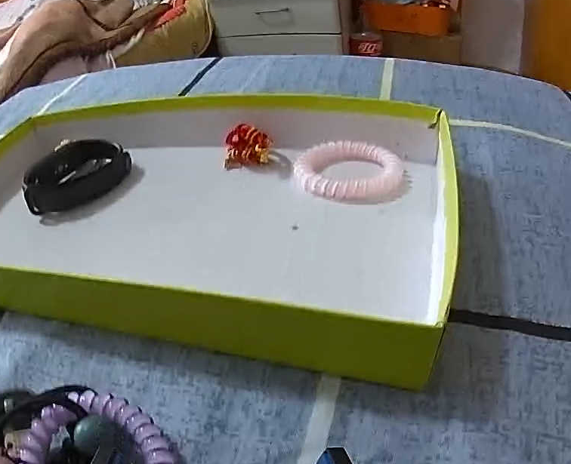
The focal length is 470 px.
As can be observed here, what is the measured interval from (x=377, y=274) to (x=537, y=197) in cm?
11.0

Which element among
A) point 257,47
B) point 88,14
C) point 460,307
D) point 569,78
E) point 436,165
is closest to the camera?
point 460,307

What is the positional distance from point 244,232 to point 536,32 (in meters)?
1.475

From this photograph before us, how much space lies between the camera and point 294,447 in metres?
0.129

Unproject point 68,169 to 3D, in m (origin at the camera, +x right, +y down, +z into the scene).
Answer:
(-0.131, -0.044, 0.266)

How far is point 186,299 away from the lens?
5.52 inches

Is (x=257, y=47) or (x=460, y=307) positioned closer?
(x=460, y=307)

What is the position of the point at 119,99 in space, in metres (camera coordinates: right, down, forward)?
(-0.136, -0.120, 0.373)

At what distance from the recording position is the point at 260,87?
1.129 feet

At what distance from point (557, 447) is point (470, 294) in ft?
0.223

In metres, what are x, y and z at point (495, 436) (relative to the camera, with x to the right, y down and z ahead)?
(0.068, 0.058, 0.124)

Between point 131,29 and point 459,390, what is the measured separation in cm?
119.8

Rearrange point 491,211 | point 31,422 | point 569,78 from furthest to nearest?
point 569,78 → point 491,211 → point 31,422

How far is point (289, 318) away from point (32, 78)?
80.6 centimetres

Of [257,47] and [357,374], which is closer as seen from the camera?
[357,374]

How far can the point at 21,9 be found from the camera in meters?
1.508

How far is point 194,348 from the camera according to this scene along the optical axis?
16.1 centimetres

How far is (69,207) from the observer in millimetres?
236

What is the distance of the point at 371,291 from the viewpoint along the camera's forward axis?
0.573 ft

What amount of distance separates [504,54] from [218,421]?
1819 mm

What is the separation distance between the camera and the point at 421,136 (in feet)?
0.781

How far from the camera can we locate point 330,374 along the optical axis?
14.8cm

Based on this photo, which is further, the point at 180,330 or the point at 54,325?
the point at 54,325
